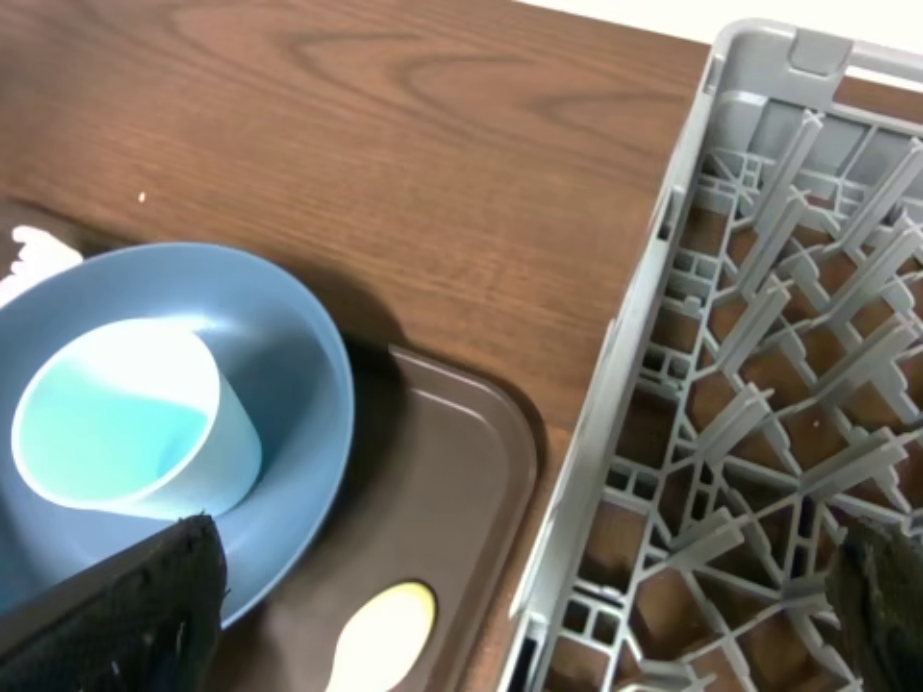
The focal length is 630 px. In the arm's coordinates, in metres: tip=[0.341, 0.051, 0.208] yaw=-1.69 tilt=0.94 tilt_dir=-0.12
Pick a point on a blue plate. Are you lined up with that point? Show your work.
Blue plate: at (2, 544)
Going straight down, the gripper lands at: (522, 632)
Error right in the picture: about -0.242 m
Error up in the picture: about 0.041 m
Picture right, in the arm's axes = (cos(yaw), sin(yaw)) = (cos(-1.69), sin(-1.69)) = (-0.119, -0.993)
Picture up, in the arm's axes = (-sin(yaw), cos(yaw)) = (0.993, -0.119)
Move = error right * picture right + error up * picture up = -0.242 * (-0.119, -0.993) + 0.041 * (0.993, -0.119) = (0.070, 0.235) m
New position = tip + move = (0.341, 0.051) + (0.070, 0.235) = (0.411, 0.286) m
Length of the move = sqrt(0.070^2 + 0.235^2) = 0.245 m
Lined up (within 0.02 m)? 0.245 >= 0.02, so no
